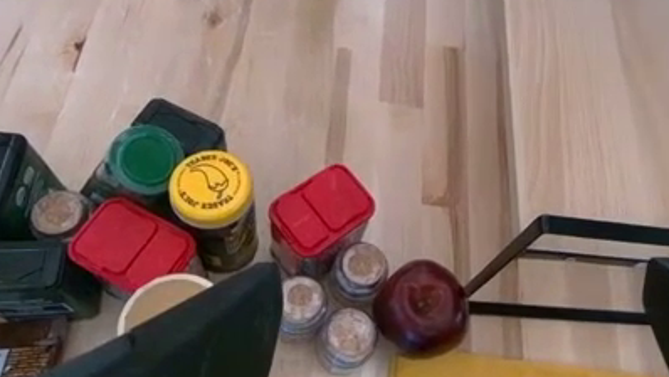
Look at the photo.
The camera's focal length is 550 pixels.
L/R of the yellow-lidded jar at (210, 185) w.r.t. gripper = Left
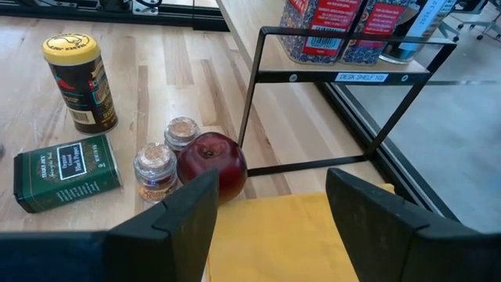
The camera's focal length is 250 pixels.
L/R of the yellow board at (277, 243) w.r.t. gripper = Right
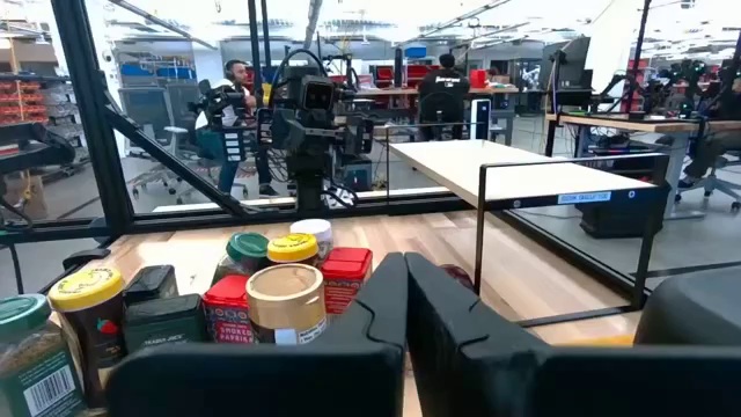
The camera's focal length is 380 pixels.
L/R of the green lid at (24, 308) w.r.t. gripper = Left
